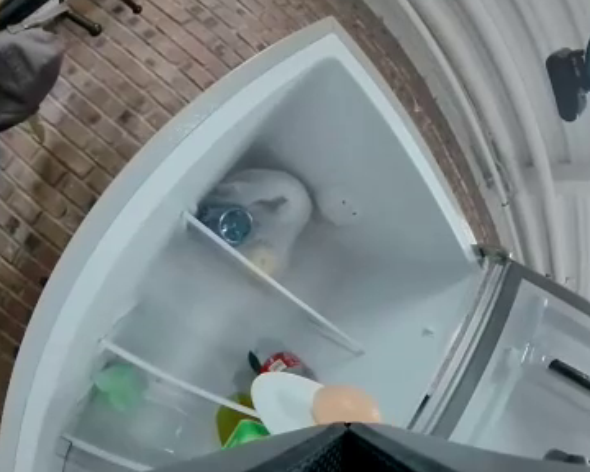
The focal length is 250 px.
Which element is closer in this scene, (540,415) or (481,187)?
(540,415)

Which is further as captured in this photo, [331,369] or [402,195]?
[331,369]

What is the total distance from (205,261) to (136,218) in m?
0.428

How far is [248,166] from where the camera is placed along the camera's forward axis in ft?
1.781

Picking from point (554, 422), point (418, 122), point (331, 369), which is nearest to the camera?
point (554, 422)

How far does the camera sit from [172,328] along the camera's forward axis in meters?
0.546

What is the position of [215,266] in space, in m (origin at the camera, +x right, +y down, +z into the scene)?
(-0.191, 0.067, 0.599)

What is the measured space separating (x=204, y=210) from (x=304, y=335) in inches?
15.59

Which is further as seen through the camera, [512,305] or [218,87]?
[512,305]

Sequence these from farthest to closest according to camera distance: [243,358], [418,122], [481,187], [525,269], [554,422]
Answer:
[481,187] > [418,122] > [243,358] > [525,269] > [554,422]

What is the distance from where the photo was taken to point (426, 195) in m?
0.326

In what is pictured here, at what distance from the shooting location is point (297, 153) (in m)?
0.441

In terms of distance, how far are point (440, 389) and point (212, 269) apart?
1.770 ft

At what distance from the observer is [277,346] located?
24.91 inches

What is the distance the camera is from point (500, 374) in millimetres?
222

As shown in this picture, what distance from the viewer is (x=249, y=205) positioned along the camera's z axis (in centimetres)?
45.1

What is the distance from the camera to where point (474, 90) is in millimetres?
1001

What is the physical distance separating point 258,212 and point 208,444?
58.8 cm

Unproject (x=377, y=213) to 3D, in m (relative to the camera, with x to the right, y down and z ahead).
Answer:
(0.144, -0.043, 0.430)

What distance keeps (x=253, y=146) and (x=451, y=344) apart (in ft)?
1.668

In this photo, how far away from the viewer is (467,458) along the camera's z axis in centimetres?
4.4

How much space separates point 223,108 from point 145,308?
0.491 meters

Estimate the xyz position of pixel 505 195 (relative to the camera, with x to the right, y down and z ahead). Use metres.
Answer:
(1.285, -0.335, 1.245)
